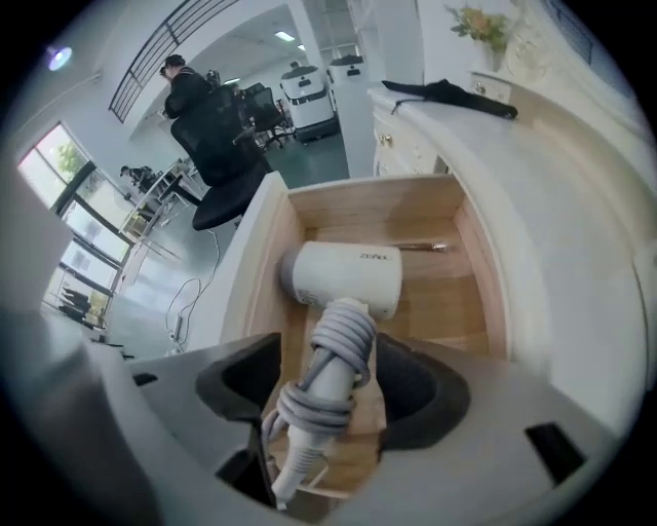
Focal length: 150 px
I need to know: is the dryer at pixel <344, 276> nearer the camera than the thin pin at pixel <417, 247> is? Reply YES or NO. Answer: YES
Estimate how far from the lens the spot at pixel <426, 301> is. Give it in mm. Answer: The depth is 164 mm.
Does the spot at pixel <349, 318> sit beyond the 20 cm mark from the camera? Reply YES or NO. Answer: NO
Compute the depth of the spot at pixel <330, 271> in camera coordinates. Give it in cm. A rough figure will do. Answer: I'd say 14 cm.
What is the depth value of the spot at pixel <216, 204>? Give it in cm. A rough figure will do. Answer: Around 77 cm.
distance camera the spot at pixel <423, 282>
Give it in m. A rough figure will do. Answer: Maybe 0.17 m.
